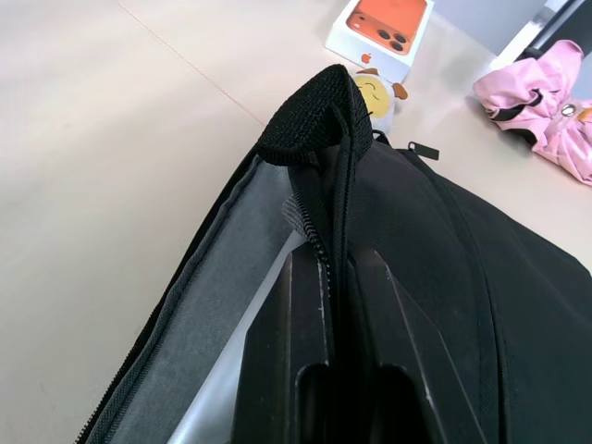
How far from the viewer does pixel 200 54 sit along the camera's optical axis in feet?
1.002

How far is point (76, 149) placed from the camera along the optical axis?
0.223 m

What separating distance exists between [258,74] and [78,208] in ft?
0.614

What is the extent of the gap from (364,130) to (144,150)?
17.4 centimetres

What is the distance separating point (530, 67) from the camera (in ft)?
1.200

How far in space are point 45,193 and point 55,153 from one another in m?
0.030

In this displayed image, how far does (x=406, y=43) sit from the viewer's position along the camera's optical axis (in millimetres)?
387

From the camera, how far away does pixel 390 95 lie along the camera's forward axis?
0.997 feet

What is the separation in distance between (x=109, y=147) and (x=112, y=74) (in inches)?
2.85

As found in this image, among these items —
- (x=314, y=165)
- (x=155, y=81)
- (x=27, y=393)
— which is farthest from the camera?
(x=155, y=81)

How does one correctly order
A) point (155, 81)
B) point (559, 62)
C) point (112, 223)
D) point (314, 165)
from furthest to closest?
1. point (559, 62)
2. point (155, 81)
3. point (112, 223)
4. point (314, 165)

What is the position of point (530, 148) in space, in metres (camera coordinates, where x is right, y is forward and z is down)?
(0.261, 0.393, -0.080)

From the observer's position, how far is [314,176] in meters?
0.104

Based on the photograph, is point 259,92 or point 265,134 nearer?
point 265,134

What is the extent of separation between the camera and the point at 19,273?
0.580 ft

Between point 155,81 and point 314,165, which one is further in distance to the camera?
point 155,81

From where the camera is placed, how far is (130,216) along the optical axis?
0.680 ft

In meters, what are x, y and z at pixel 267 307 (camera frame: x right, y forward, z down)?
(-0.005, 0.066, 0.016)

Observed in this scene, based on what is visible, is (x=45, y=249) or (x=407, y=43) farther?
(x=407, y=43)

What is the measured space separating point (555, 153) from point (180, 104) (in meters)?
0.380

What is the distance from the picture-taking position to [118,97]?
254 millimetres

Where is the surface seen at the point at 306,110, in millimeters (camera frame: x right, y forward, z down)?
(4, 105, -32)

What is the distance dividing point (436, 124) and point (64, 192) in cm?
32.3
